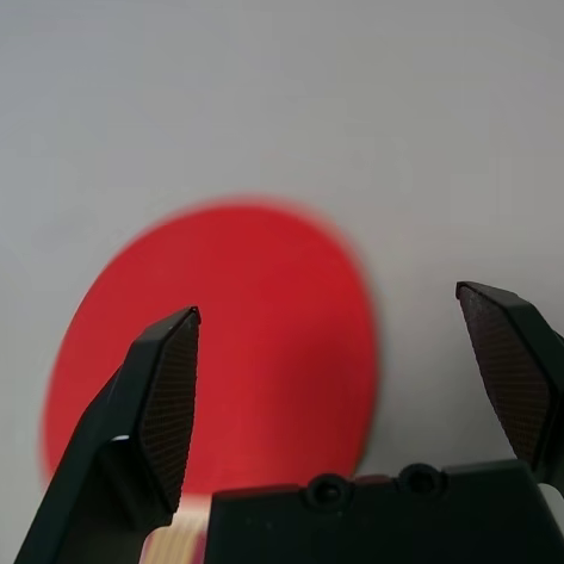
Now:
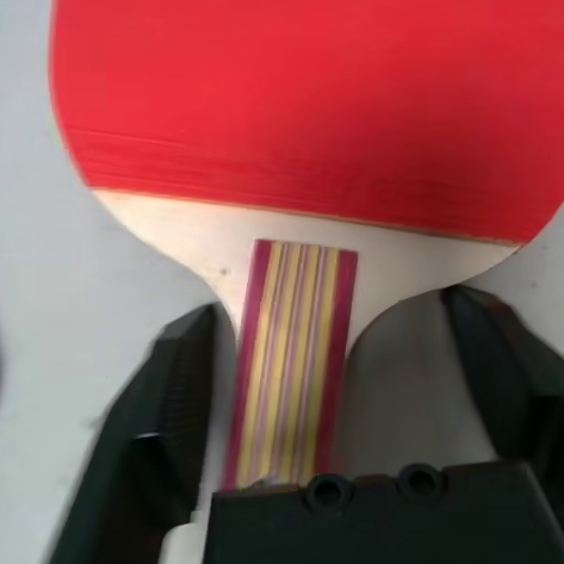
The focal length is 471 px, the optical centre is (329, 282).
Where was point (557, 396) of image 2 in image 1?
on the gripper
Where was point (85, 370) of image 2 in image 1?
out of view
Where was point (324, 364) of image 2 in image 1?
out of view
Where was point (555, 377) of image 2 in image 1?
on the gripper
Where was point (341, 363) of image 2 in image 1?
out of view
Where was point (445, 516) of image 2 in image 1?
on the gripper
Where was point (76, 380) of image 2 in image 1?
out of view
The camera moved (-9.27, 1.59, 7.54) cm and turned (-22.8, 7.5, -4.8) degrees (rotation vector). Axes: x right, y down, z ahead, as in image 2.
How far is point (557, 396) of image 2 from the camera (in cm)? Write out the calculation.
In image 1: it moves with the camera, so can't triangulate
Depth by eye ≈ 8.2 cm
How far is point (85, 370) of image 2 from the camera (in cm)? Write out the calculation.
In image 1: out of view, so can't triangulate
Depth by eye ≈ 12.4 cm
